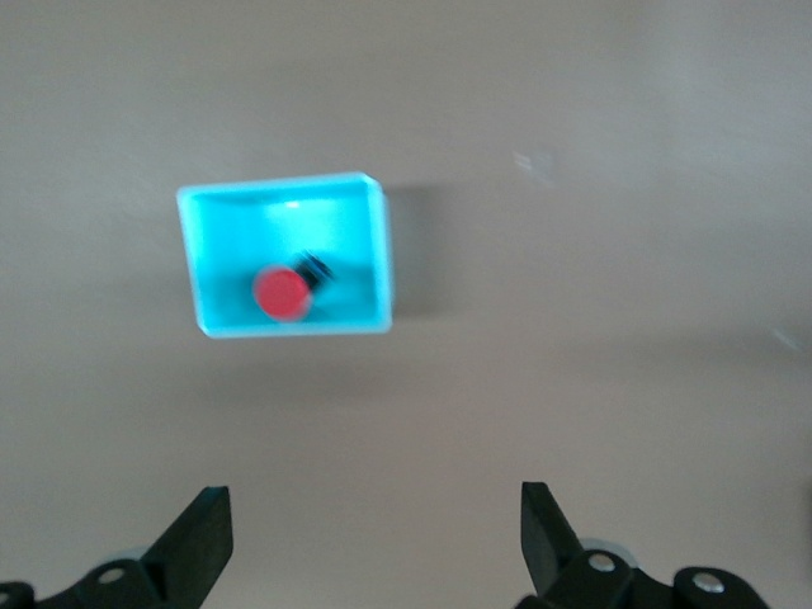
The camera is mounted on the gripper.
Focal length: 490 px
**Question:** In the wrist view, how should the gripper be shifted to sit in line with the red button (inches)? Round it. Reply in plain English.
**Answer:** That's 3 in left and 2 in up.

